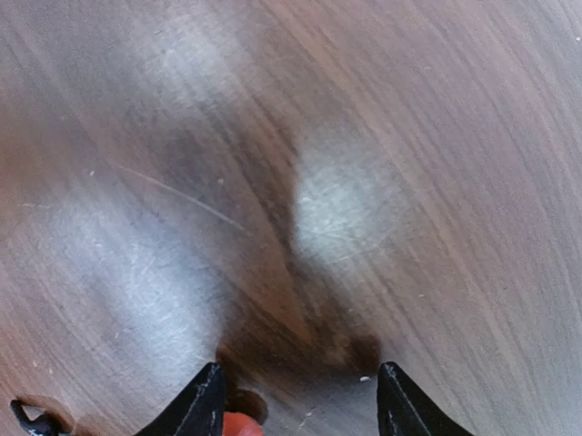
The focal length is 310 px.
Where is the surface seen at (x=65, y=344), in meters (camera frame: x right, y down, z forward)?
(-0.090, 0.050, 0.090)

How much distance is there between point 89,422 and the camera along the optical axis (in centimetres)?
9.3

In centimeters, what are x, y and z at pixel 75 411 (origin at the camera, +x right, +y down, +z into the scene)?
(-9.6, 8.5, 9.2)

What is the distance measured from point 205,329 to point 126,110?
0.076 meters

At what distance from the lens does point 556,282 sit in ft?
0.328

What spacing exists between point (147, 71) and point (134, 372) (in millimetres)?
106

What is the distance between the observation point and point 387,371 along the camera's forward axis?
0.084 meters

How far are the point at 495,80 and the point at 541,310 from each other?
98 mm

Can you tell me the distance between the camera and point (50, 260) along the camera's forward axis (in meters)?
0.088

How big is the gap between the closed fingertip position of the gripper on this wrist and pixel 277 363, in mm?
10

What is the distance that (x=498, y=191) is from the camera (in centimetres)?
9.5

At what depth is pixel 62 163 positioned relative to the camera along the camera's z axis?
86 mm

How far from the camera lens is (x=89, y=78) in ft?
0.278

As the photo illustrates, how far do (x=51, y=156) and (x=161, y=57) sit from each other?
54mm

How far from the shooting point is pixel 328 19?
0.288 ft

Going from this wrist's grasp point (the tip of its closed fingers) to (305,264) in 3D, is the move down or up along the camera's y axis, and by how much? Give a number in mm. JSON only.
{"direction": "up", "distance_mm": 40}

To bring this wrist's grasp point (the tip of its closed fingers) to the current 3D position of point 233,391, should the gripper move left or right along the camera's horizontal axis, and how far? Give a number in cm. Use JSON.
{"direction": "left", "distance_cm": 2.3}

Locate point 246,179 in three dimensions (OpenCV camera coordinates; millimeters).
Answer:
(-14, -11, 90)

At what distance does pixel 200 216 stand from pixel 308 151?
38mm

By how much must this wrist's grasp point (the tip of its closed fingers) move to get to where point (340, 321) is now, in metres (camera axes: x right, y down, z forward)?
(0.013, -0.021, 0.002)

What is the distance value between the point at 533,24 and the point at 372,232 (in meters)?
0.125

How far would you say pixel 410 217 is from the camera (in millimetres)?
94
